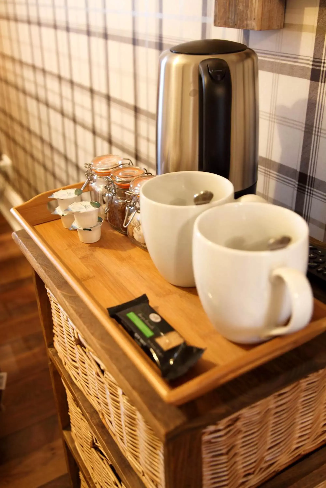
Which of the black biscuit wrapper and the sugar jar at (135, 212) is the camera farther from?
It would be the sugar jar.
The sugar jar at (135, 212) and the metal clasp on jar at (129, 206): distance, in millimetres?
Around 15 millimetres.
